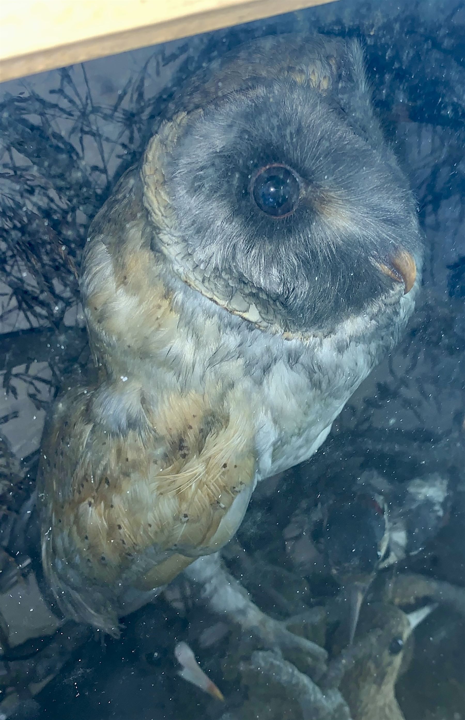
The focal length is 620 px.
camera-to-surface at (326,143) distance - 20 centimetres
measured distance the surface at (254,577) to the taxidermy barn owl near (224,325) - 13 centimetres
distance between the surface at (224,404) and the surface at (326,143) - 10 centimetres
